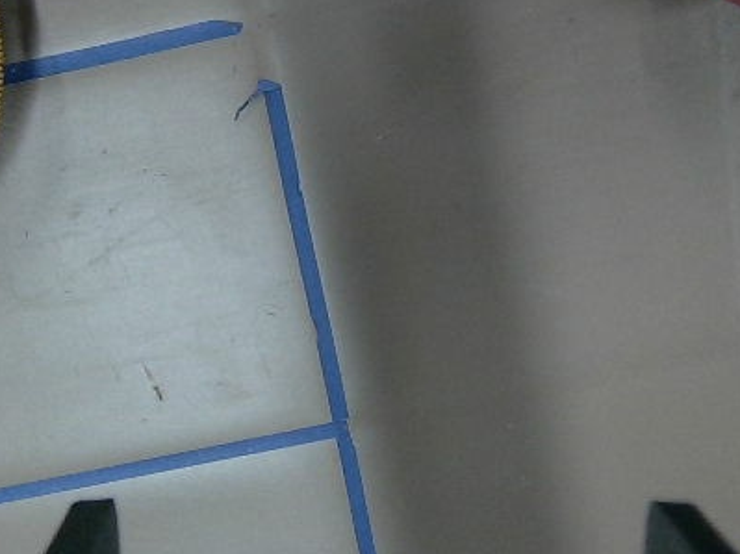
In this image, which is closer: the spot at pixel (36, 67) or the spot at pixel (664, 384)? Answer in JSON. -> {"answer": "spot at pixel (36, 67)"}
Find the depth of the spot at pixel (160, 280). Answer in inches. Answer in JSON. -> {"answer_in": 18.9}
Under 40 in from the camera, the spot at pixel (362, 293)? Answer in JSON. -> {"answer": true}
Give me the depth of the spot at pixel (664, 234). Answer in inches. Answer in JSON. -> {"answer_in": 19.6}
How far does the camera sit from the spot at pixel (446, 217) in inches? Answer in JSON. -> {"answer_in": 19.0}
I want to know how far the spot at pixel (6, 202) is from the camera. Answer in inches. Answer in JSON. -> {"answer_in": 18.0}
